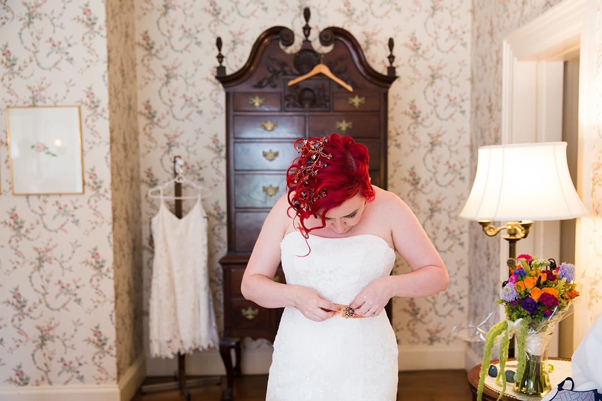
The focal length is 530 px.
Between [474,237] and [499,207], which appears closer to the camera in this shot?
[499,207]

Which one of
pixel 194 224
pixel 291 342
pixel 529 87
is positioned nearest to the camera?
pixel 291 342

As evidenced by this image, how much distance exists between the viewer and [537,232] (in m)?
2.96

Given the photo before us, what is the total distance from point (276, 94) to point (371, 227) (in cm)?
191

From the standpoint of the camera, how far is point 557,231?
294cm

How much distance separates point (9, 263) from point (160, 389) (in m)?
1.29

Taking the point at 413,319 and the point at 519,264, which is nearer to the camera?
the point at 519,264

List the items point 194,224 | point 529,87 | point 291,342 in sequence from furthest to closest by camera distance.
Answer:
1. point 194,224
2. point 529,87
3. point 291,342

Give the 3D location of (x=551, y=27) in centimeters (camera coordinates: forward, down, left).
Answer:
(254, -83, -120)

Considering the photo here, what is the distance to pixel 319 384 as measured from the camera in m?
1.72

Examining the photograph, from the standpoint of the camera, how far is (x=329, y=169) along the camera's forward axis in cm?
157

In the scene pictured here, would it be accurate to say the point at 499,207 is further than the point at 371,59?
No

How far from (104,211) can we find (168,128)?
2.97 feet

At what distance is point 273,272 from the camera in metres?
1.84

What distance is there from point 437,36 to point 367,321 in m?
2.78

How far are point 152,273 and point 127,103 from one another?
46.7 inches

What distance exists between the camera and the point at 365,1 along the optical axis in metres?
3.88

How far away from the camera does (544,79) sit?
2963 millimetres

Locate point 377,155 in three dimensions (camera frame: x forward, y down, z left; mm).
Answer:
(3471, -293, -497)

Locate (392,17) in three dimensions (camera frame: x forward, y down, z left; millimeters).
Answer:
(3887, -1341, -668)

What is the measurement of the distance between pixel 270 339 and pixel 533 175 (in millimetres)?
2046

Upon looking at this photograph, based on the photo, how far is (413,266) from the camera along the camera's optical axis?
70.9 inches

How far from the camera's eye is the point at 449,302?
4051 mm
